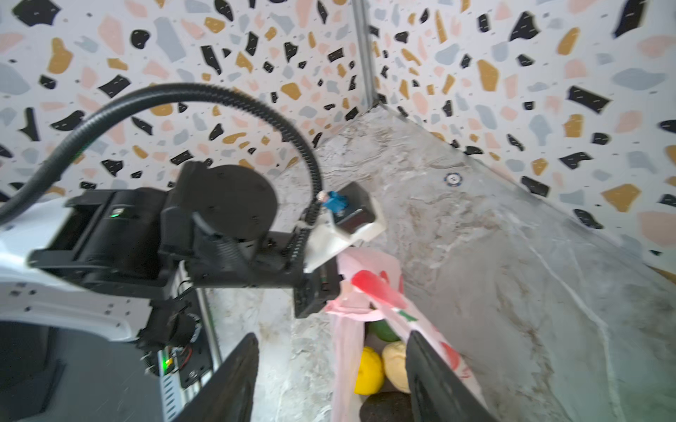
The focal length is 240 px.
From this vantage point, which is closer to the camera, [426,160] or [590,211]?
[590,211]

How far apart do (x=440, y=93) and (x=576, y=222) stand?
15.01 inches

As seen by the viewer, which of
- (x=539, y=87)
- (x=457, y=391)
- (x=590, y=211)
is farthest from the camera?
(x=590, y=211)

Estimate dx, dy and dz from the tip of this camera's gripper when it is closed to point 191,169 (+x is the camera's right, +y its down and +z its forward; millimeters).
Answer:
(-95, -75, 66)

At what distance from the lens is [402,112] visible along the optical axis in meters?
0.75

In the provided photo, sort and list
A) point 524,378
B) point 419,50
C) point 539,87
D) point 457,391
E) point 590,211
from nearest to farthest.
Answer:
1. point 457,391
2. point 524,378
3. point 539,87
4. point 590,211
5. point 419,50

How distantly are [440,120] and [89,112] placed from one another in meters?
0.80

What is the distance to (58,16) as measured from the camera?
0.39m

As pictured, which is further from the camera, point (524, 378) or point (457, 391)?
point (524, 378)

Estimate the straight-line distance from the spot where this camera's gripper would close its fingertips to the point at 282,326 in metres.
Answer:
0.45

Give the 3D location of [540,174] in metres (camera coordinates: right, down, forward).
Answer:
(0.426, -0.066, 0.484)

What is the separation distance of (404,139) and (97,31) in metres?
0.69

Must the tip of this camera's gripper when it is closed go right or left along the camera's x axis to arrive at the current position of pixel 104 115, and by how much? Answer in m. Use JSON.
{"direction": "left", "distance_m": 0.116}

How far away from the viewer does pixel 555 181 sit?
46.5 cm

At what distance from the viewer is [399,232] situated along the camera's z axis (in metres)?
0.54

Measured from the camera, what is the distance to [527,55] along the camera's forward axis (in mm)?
388

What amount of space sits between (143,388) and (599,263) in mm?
915

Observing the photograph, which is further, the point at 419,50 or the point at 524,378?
the point at 419,50

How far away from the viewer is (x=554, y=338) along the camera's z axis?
1.233 ft

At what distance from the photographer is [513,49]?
400 mm

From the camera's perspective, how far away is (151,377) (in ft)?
1.68

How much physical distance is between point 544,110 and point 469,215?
215mm

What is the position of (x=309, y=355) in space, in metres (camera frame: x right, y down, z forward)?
(-0.044, 0.265, 0.455)

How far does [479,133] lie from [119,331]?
784mm

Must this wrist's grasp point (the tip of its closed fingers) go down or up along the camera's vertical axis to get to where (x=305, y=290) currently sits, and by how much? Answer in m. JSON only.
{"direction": "down", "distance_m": 0.028}

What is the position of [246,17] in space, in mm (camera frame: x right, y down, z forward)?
(-191, -400, 525)

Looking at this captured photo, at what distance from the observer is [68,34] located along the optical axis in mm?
410
